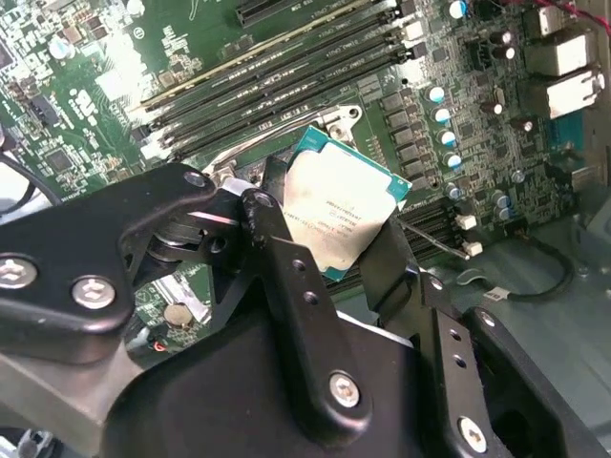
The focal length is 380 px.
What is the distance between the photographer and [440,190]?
0.241 metres

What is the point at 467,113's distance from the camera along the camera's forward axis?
22.0cm

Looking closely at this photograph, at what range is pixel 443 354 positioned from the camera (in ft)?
0.278

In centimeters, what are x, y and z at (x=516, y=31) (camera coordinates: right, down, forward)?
(11.4, -10.5, 20.1)

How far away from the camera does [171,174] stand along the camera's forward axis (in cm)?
10.1

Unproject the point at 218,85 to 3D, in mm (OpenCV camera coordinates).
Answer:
(-47, -78, 206)

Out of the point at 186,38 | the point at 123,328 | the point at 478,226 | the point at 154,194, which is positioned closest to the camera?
the point at 123,328

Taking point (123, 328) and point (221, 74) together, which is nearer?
point (123, 328)

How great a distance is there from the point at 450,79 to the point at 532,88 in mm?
43

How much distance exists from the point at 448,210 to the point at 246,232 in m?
0.169

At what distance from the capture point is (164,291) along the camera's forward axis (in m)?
0.266

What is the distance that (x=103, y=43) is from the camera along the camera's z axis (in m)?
0.198

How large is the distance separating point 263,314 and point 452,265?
213 millimetres

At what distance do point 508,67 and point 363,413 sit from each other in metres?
0.219

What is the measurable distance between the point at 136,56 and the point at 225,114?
5.5 cm

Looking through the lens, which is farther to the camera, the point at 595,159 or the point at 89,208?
the point at 595,159

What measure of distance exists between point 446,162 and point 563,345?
0.375 ft

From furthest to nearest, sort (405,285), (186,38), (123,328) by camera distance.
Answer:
(186,38)
(405,285)
(123,328)

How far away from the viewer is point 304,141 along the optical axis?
13.4 cm

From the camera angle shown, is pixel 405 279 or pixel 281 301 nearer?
pixel 281 301

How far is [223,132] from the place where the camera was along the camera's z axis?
0.714 ft

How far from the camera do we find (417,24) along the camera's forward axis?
184mm

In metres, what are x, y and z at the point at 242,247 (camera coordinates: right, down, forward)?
(-0.017, 0.006, 0.106)
